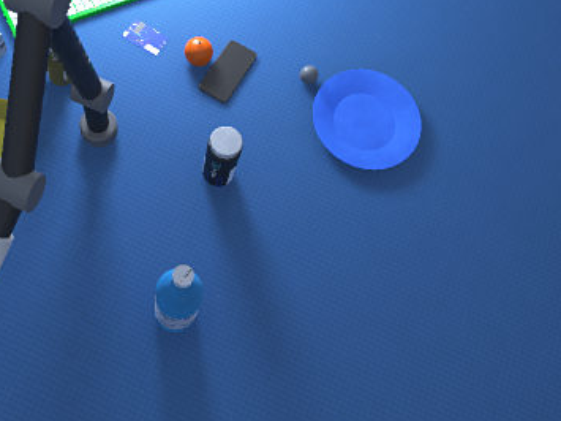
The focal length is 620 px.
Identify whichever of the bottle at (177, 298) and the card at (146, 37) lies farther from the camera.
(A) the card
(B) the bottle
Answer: (A)
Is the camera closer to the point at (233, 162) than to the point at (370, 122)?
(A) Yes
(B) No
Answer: (A)
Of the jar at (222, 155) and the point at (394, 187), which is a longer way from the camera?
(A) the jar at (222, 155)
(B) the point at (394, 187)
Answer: (B)
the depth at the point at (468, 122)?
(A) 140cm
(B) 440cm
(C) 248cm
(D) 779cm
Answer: (A)
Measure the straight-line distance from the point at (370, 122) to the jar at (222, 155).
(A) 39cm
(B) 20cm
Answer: (A)
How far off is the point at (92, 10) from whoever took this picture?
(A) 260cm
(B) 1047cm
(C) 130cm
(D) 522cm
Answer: (C)
